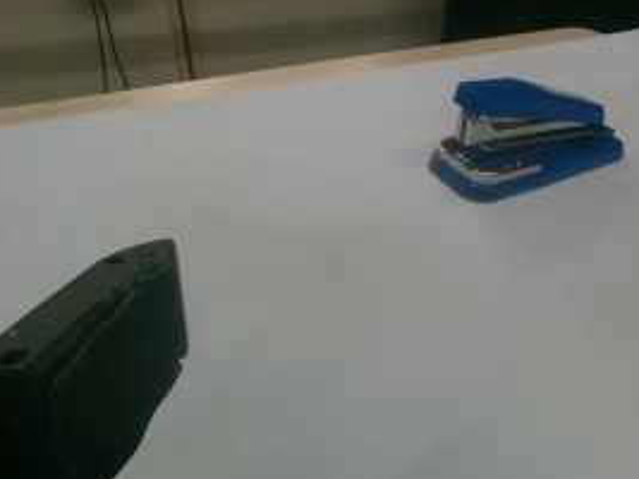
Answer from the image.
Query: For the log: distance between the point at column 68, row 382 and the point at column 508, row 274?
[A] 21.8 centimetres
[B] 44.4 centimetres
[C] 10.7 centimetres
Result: A
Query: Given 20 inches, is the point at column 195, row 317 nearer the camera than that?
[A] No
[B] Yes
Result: B
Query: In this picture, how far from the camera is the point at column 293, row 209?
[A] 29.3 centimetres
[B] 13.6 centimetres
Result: A
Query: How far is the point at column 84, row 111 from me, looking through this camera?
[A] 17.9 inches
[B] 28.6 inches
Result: A
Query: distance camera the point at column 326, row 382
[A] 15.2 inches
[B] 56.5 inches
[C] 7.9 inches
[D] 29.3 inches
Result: C
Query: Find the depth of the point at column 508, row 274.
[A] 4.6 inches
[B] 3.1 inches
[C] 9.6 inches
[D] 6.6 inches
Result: C
